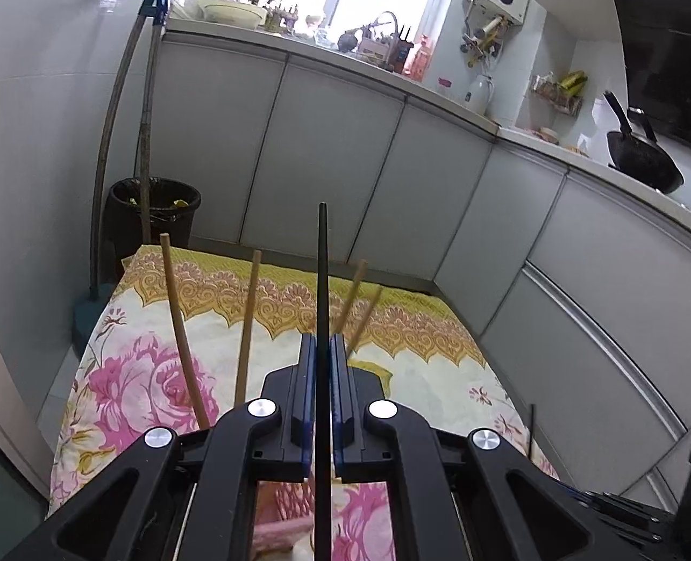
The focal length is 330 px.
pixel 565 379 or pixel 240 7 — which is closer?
pixel 565 379

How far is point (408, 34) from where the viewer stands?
4.381ft

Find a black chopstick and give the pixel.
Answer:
(322, 277)

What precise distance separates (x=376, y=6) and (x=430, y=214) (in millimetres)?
1177

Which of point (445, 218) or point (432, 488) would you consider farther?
point (445, 218)

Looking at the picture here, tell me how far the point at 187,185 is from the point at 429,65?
1321 mm

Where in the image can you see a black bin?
(152, 213)

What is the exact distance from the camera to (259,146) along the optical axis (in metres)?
0.935

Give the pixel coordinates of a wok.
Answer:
[642,164]

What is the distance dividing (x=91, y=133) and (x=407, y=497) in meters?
0.781

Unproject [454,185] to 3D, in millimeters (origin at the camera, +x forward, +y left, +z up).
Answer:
(1173, -414, 353)

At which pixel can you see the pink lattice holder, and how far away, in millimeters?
[279, 530], 152 millimeters

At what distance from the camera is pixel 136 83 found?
0.654m

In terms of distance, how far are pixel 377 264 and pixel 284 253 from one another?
14.30 inches

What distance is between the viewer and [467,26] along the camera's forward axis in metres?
1.268

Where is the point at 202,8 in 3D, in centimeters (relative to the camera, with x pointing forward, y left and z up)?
(78.0, 48.3, 94.1)

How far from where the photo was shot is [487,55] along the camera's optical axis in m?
1.377

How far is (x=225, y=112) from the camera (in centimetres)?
84.8

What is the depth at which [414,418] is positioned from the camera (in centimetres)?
7.7

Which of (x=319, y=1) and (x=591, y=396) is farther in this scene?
(x=319, y=1)

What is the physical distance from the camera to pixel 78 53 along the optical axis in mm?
325
